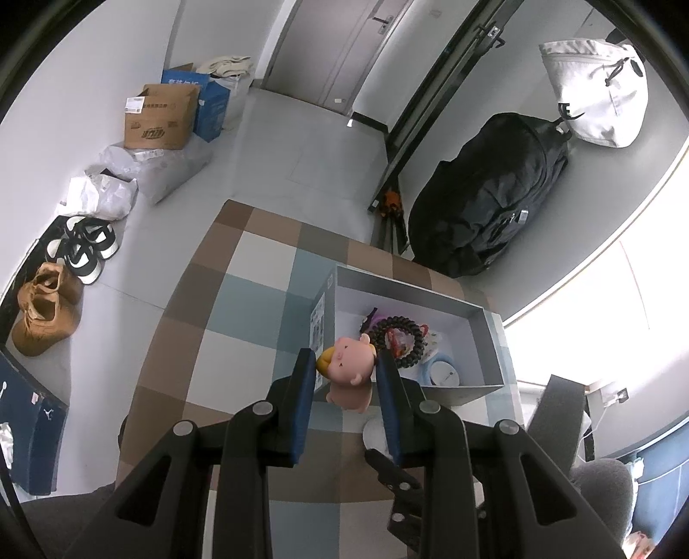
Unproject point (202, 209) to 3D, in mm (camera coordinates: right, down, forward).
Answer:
(-490, -291, 794)

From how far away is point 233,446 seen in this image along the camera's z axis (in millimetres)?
59

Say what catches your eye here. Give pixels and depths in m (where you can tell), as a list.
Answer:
- cardboard carton (159, 118): 0.593 m
- grey box (409, 293): 0.246 m
- light blue ring (444, 375)
- black bead bracelet (398, 340)
- black backpack (487, 207): 0.442 m

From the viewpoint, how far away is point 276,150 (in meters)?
1.191

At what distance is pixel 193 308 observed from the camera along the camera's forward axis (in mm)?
200

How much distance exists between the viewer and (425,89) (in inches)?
57.93

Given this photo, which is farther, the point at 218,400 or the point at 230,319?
the point at 230,319

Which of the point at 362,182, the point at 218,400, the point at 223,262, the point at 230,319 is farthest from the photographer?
the point at 362,182

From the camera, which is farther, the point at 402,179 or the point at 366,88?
the point at 366,88

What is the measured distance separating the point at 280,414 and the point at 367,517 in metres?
0.168

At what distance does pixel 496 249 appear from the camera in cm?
49.1

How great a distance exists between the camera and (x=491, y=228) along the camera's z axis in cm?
46.2

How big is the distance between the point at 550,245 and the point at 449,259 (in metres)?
0.231

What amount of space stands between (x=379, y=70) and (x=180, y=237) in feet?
6.750

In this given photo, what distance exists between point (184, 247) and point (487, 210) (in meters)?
0.798

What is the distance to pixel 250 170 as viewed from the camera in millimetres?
1013

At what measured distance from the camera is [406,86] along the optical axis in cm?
168.8

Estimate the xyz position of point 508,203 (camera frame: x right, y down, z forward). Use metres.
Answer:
(0.310, -0.169, 0.410)
